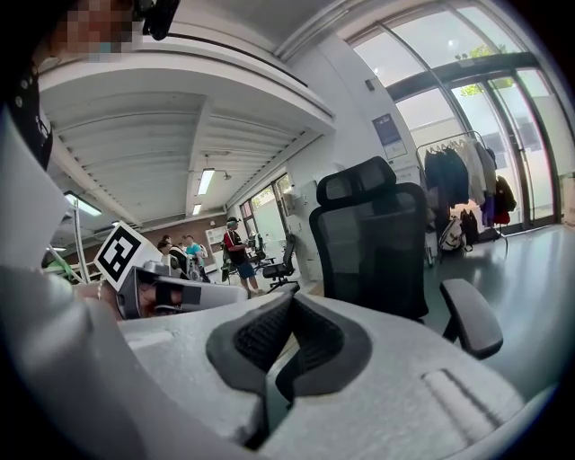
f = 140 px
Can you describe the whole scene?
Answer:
A gripper with dark, ridged pads is in the foreground of a large room with white walls and a shiny floor. A black mesh office chair stands just beyond it, with clothes hanging on a rack near tall glass doors to the right. On the left are a black-and-white square marker and several people farther back.
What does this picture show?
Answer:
A wide-angle view from a gripper in a bright indoor workspace, with an office chair nearby and people in the background.
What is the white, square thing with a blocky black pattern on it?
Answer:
A printed visual marker tag
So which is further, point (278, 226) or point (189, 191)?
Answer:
Point (278, 226)
